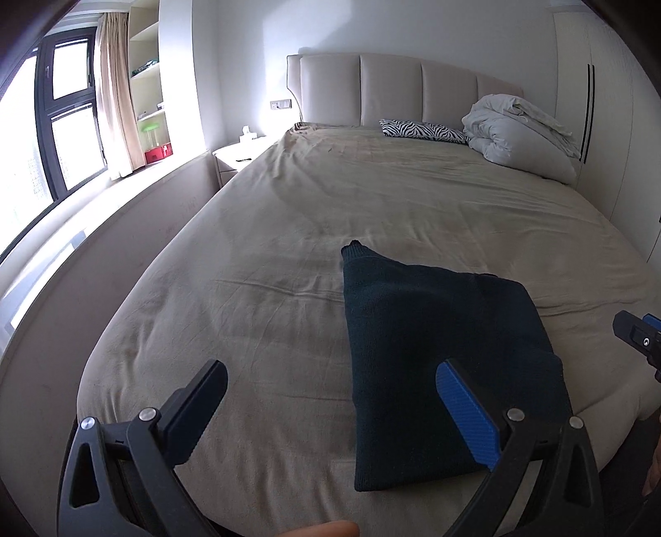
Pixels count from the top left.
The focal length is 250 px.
please estimate depth for the bed near [289, 231]
Don't use digits. -> Seventeen inches
what depth is the zebra-print pillow near [424, 131] at
Don't use digits. -> Fifty-one inches
What's the z-distance of the folded dark green sweater near [438, 355] from the camera? Don't use digits. -> Eight inches
Need depth of the headboard near [393, 89] from the camera. Don't use digits. -> Fifty-three inches
Of the bundled white duvet near [521, 132] and the nightstand near [240, 159], which is a longer way from the camera? -> The nightstand
I want to know how far the spot at pixel [160, 237] is from the camera. Don't use digits. -> Forty-six inches
What's farther from the viewpoint: the spot at pixel [436, 188] or the spot at pixel [274, 413]? -> The spot at pixel [436, 188]
I'm trying to figure out if the spot at pixel [536, 229] or the spot at pixel [157, 154] is closer to the camera. Which? -> The spot at pixel [536, 229]
